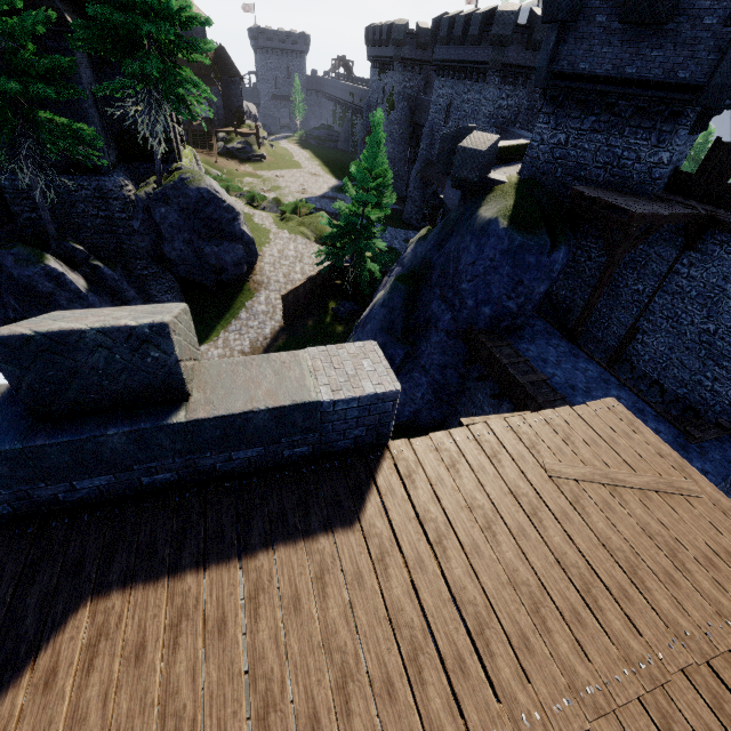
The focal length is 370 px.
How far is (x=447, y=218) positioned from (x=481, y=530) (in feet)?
54.3

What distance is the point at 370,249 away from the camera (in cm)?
2186

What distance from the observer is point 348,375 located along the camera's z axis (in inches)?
174

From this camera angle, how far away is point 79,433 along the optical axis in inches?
134

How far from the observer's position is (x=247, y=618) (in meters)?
3.25

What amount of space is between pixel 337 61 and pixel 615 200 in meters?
86.8

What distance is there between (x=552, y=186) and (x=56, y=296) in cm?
2286

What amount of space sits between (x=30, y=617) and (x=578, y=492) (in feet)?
18.8

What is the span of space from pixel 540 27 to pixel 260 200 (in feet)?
84.6

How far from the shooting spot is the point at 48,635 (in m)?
3.04

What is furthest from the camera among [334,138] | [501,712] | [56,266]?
[334,138]

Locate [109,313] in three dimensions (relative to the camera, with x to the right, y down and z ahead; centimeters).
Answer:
(-257, -52, 367)

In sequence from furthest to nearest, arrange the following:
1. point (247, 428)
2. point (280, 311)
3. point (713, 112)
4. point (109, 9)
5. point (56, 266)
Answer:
point (280, 311)
point (56, 266)
point (109, 9)
point (713, 112)
point (247, 428)

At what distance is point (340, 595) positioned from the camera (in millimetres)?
3459

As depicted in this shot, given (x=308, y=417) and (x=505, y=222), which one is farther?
(x=505, y=222)

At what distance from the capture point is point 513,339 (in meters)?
14.5

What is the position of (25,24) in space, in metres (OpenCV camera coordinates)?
(-11.94, -11.98, 12.84)

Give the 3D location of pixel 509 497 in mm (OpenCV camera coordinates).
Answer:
(1753, 1600, 4434)

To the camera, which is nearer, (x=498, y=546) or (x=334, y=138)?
(x=498, y=546)

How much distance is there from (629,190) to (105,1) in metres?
21.2

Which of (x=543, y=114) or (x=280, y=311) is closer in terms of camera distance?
(x=543, y=114)

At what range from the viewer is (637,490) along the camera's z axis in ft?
15.3

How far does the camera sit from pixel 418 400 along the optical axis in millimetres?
17375
